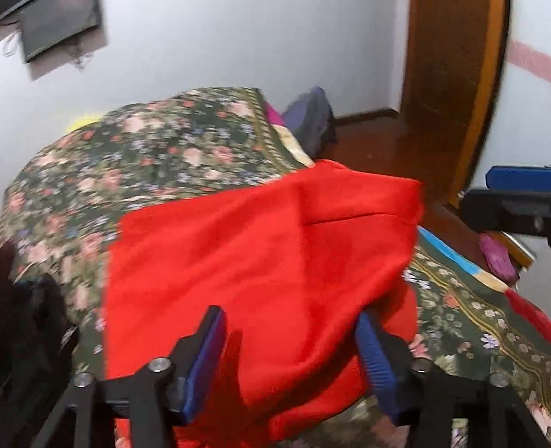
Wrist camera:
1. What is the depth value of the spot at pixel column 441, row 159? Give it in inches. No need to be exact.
59 inches
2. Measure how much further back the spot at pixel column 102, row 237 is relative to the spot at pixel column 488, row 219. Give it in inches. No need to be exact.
8 inches
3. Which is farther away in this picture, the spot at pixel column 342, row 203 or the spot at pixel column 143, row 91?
the spot at pixel column 143, row 91
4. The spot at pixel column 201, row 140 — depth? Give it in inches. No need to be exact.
23 inches
